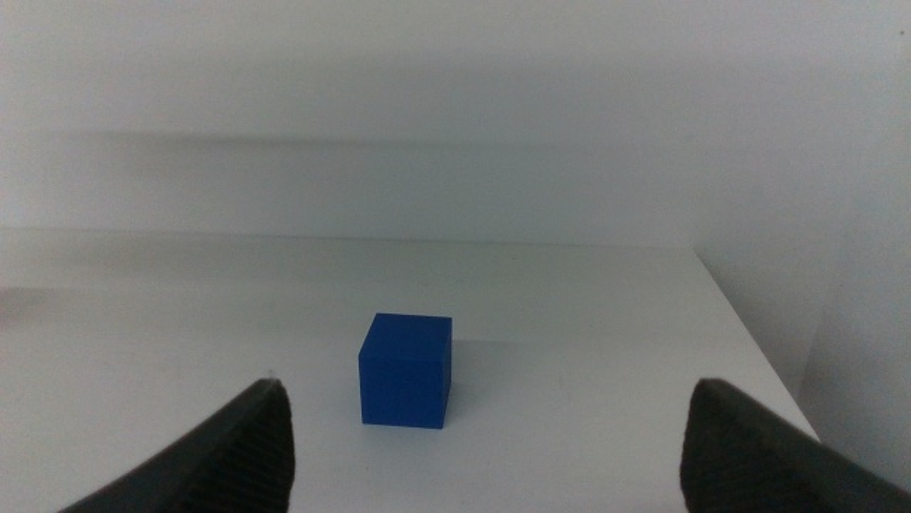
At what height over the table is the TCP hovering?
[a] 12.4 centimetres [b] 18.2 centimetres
[b]
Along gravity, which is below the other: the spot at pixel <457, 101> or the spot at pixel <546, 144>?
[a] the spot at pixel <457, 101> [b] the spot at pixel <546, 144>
[b]
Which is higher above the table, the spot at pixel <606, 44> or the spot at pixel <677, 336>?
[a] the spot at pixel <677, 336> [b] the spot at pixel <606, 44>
[b]
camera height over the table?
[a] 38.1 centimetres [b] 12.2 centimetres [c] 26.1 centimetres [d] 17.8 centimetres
[c]
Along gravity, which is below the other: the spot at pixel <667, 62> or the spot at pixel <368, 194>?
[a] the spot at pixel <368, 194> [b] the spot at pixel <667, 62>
[a]
